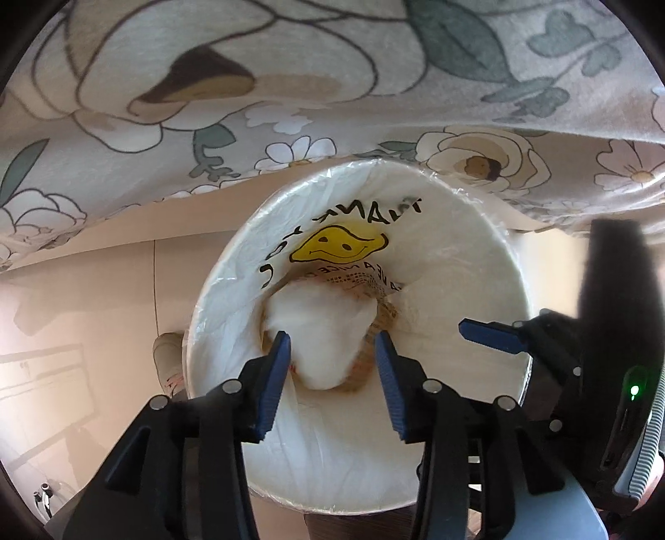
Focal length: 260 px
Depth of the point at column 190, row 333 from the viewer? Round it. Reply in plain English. The scene depth at the point at column 190, row 333 is 4 inches.
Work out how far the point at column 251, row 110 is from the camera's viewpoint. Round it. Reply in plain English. The scene depth at the point at column 251, row 110 is 3 inches.
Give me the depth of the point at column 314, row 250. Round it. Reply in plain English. The distance from the camera to the point at column 314, row 250 comes out to 11 inches.
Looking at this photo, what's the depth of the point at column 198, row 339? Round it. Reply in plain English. The photo places the point at column 198, row 339 at a depth of 5 inches.
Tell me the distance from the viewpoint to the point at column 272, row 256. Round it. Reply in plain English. Seen from the camera, the point at column 272, row 256 lies at a depth of 8 inches.
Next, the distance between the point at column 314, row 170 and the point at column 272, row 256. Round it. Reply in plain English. The distance separating the point at column 314, row 170 and the point at column 272, row 256 is roughly 4 inches.
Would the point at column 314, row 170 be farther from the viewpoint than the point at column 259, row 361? yes
